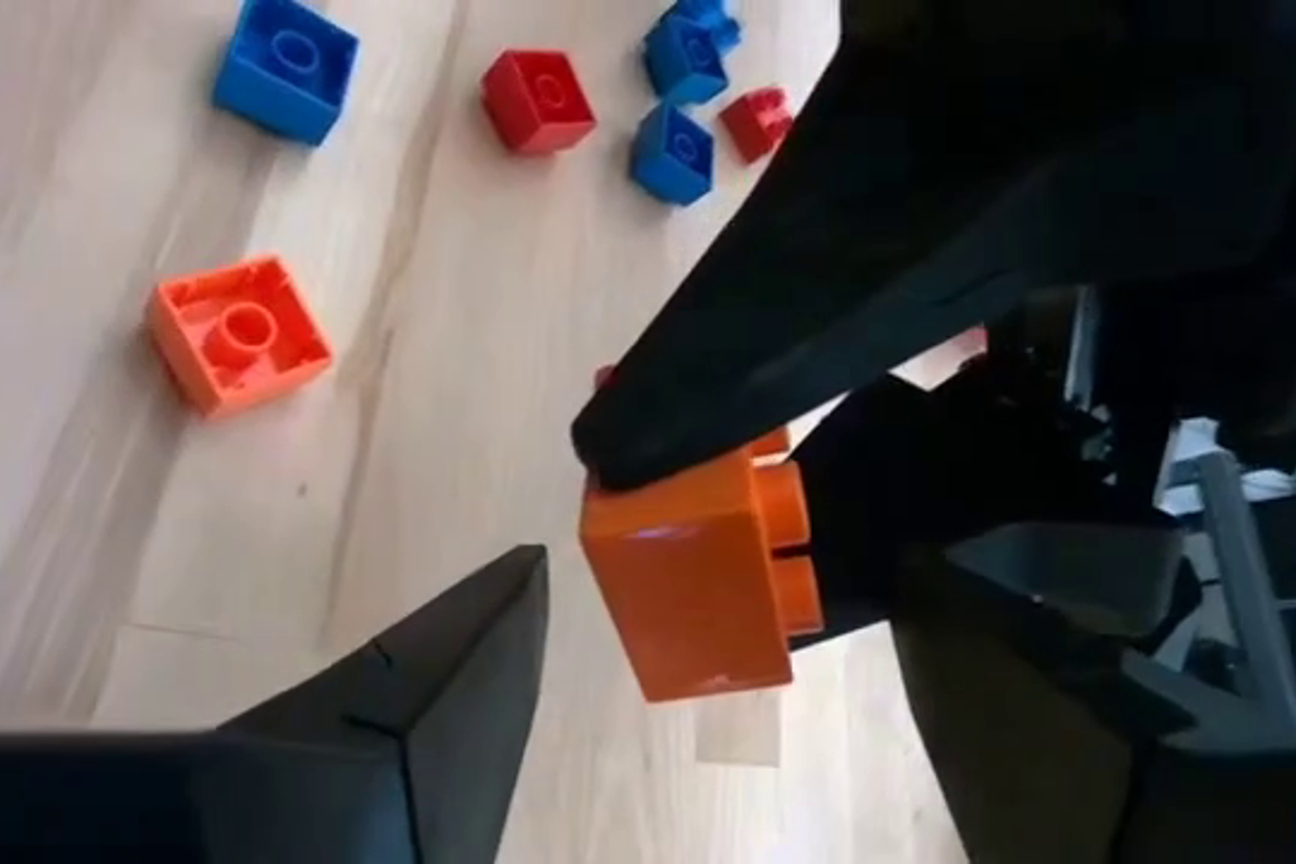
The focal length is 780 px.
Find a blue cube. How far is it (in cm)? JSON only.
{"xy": [682, 58], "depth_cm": 36.6}
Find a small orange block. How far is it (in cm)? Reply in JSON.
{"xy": [231, 320], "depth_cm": 19.4}
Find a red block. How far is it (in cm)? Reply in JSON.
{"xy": [534, 97], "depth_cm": 29.0}
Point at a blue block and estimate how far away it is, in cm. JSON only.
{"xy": [284, 80], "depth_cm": 22.5}
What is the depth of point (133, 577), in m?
0.183
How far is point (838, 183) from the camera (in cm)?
9.6
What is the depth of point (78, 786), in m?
0.036
